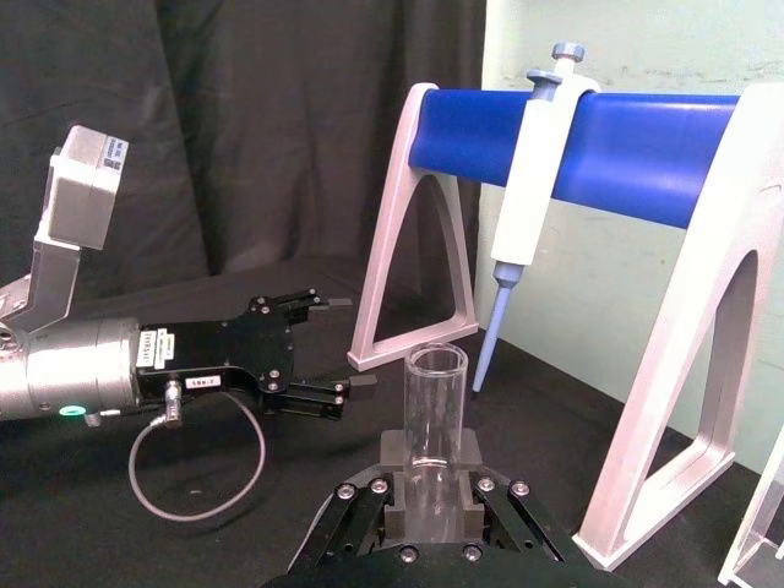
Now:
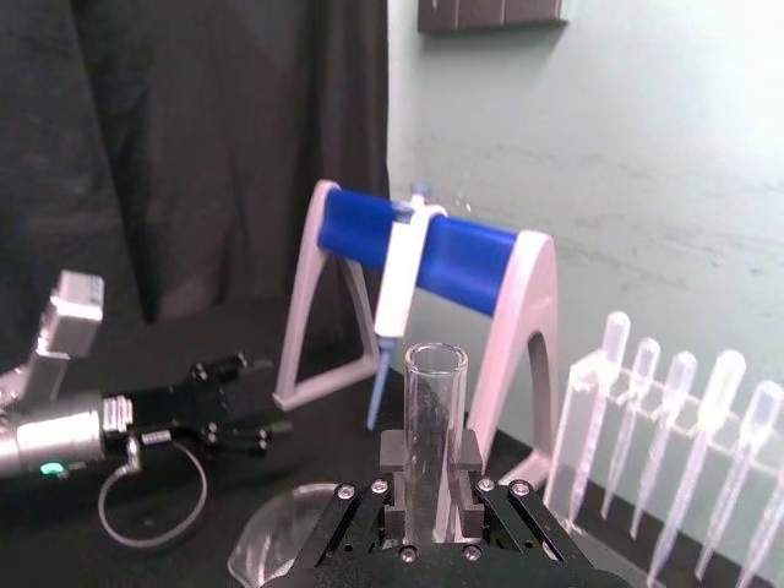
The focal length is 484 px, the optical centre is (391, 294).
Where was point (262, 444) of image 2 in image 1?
[337, 399]
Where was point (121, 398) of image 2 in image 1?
[163, 331]
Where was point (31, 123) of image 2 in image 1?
[89, 35]
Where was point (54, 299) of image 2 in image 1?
[53, 159]
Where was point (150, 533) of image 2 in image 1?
[195, 505]
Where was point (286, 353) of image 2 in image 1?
[364, 302]
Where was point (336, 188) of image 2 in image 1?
[434, 88]
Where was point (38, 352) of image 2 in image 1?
[40, 239]
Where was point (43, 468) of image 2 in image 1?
[62, 410]
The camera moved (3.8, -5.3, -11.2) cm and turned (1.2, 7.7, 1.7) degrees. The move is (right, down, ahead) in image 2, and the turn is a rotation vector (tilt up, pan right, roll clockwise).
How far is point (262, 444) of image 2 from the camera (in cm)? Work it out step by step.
Same point in image 1: (337, 399)
Lens distortion: small
With the camera's turn undone = (337, 399) rotated by (-1.2, -7.7, -1.7) degrees = (273, 415)
Shift in y = 415 - 444 = -29 px
Pixels from centre = 415 - 294 = 121 px
Depth = (focal length × move down - pixels from centre × move ahead) / shift = (484 × (-5.3) - 121 × (-11.2)) / (-29) = (-2565.2 - (-1355.2)) / (-29) = -1210 / (-29) = 41.7 cm
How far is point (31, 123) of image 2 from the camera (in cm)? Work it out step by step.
Same point in image 1: (89, 35)
Lens distortion: small
With the camera's turn undone = (89, 35) rotated by (-1.2, -7.7, -1.7) degrees = (-14, 33)
Shift in y = 33 - 123 = -90 px
Pixels from centre = 33 - 294 = -261 px
Depth = (focal length × move down - pixels from centre × move ahead) / shift = (484 × (-5.3) - (-261) × (-11.2)) / (-90) = (-2565.2 - 2923.2) / (-90) = -5488.4 / (-90) = 61.0 cm
